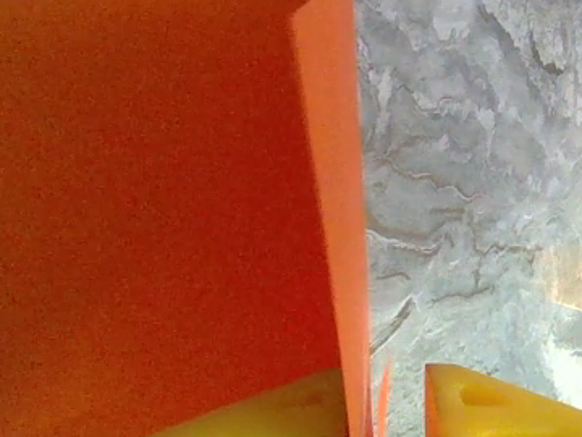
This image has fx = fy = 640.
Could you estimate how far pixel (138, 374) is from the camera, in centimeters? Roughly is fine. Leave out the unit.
11

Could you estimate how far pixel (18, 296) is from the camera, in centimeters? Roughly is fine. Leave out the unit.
10

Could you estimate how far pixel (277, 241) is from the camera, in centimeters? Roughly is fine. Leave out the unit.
11

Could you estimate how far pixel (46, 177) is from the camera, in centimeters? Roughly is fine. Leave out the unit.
9

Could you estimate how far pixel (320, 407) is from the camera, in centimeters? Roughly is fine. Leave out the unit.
8

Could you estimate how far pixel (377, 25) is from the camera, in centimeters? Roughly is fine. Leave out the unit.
15

